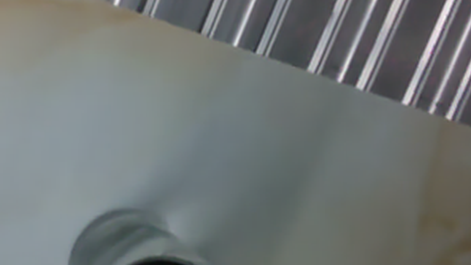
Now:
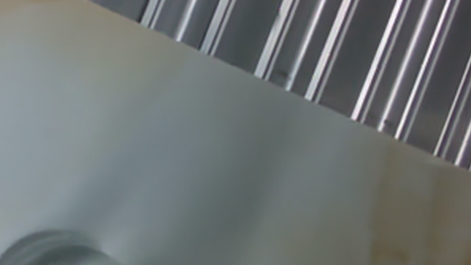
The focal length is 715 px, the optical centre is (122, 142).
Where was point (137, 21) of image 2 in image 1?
[197, 32]
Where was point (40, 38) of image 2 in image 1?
[114, 53]
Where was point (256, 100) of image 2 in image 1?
[307, 92]
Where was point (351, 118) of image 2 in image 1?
[402, 102]
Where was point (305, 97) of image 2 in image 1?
[356, 87]
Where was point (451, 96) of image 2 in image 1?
out of view
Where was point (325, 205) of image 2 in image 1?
[374, 181]
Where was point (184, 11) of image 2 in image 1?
[241, 19]
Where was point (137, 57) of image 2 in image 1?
[198, 63]
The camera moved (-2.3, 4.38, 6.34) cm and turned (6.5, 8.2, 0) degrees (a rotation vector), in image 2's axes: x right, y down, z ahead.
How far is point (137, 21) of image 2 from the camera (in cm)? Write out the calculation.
Match in image 1: (197, 32)
Lens distortion: small
With the camera's turn undone = (197, 32) rotated by (-6.5, -8.2, 0) degrees = (94, 114)
Shift in y = 114 - 21 = 93 px
Pixels from centre = 114 - 142 = -28 px
Depth = (focal length * move down - pixels from centre * move ahead) / shift = (715 * 4.38 - (-28) * 6.34) / 93 = (3131.7 - (-177.52)) / 93 = 3309.22 / 93 = 35.6 cm
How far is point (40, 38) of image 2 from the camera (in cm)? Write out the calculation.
Match in image 1: (114, 53)
Lens distortion: small
With the camera's turn undone = (114, 53) rotated by (-6.5, -8.2, 0) degrees = (11, 134)
Shift in y = 134 - 38 = 96 px
Pixels from centre = 134 - 142 = -8 px
Depth = (focal length * move down - pixels from centre * move ahead) / shift = (715 * 4.38 - (-8) * 6.34) / 96 = (3131.7 - (-50.72)) / 96 = 3182.42 / 96 = 33.2 cm
